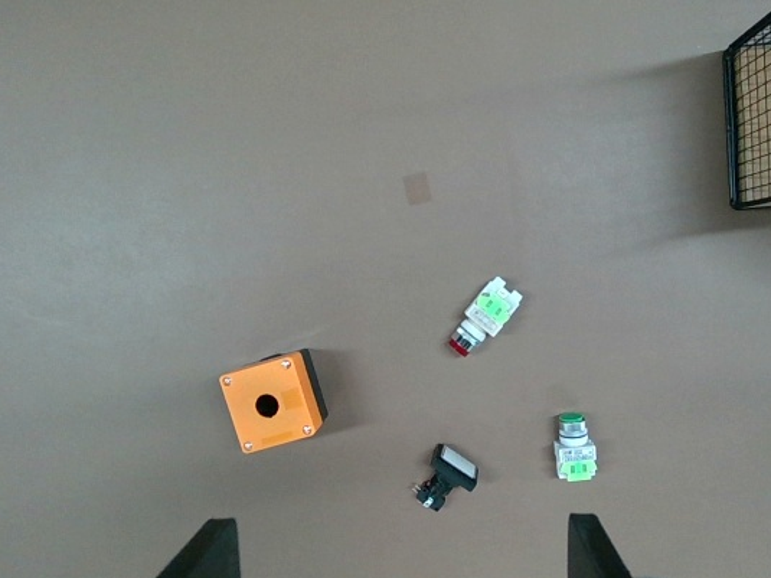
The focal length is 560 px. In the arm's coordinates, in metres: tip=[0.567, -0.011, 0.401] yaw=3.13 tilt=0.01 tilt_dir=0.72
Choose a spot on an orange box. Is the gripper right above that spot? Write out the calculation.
Orange box: pixel (273, 397)
Spot straight below the gripper: (437, 339)
Error right in the picture ≈ -0.153 m
Error up in the picture ≈ -0.044 m
Picture right, in the arm's axes = (cos(yaw), sin(yaw)) = (cos(3.13), sin(3.13)) = (-1.000, 0.012)
Picture up, in the arm's axes = (-sin(yaw), cos(yaw)) = (-0.012, -1.000)
Move = error right * picture right + error up * picture up = -0.153 * (-1.000, 0.012) + (-0.044) * (-0.012, -1.000) = (0.154, 0.042) m
Target = tip + move = (0.567, -0.011) + (0.154, 0.042) = (0.721, 0.031) m
Distance to move = sqrt(0.154^2 + 0.042^2) = 0.160 m
Lined up (within 0.02 m)? 0.160 >= 0.02, so no
